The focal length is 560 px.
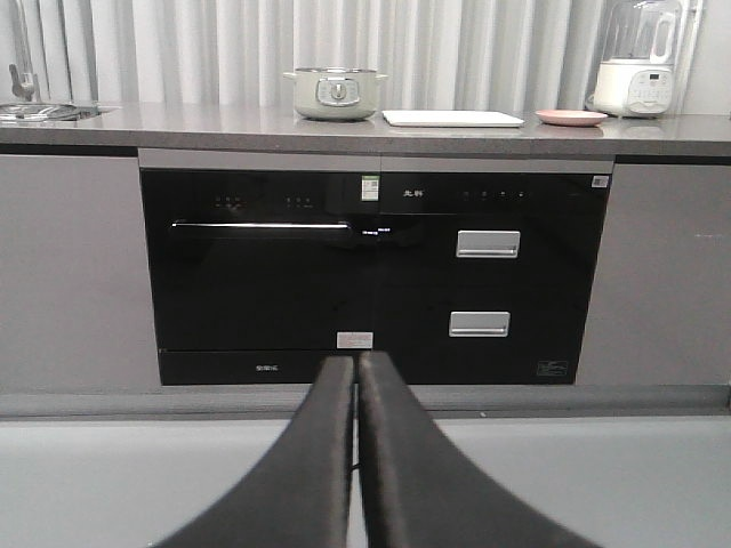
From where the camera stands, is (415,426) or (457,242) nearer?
(415,426)

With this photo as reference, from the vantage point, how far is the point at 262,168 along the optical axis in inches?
54.70

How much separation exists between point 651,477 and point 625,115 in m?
1.085

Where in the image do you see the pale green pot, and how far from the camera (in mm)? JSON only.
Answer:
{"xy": [334, 94], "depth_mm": 1538}

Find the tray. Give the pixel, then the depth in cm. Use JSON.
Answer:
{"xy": [454, 118], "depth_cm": 166.7}

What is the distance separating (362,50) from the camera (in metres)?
1.942

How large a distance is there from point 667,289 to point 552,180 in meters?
0.469

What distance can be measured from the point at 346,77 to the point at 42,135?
76.4 cm

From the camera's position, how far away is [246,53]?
1.953 m

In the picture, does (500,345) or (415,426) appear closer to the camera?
(415,426)

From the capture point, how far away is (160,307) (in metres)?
1.504

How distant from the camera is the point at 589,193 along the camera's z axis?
4.765 ft

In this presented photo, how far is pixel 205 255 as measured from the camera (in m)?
1.458

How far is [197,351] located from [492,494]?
157.2 centimetres

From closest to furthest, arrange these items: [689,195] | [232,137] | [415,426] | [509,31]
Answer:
[415,426], [232,137], [689,195], [509,31]

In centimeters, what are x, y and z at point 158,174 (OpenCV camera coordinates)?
(-47.2, -18.6, 138.1)

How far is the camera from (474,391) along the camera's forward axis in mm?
1659

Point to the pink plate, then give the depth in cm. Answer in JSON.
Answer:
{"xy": [571, 118], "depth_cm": 157.7}

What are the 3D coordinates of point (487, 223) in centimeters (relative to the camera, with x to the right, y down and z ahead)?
(35.1, -7.1, 147.0)

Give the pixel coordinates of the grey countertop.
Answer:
[230,127]

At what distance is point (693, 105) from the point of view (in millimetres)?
2001
